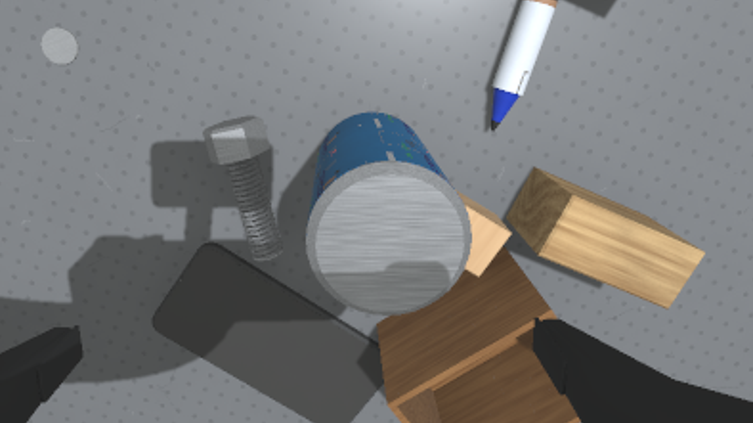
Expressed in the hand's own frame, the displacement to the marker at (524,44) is 4.3 in right, 2.5 in up and 7.3 in forward.
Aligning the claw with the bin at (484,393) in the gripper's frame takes 3.9 in right and 5.9 in down.
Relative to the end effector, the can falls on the right.
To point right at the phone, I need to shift 1.5 in left and 4.9 in down.
